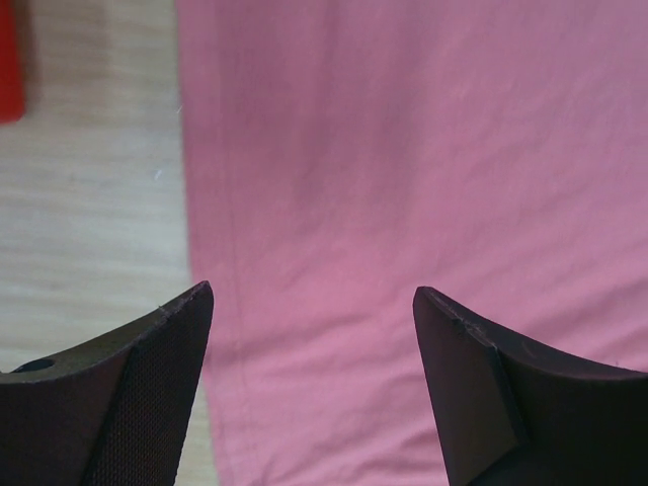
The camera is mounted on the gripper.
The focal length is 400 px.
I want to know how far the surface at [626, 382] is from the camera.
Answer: ~49 millimetres
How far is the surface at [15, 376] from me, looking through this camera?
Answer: ~68 millimetres
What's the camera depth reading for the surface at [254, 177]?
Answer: ~219 millimetres
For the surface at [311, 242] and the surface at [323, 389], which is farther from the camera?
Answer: The surface at [323, 389]
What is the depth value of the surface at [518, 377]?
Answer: ~74 millimetres
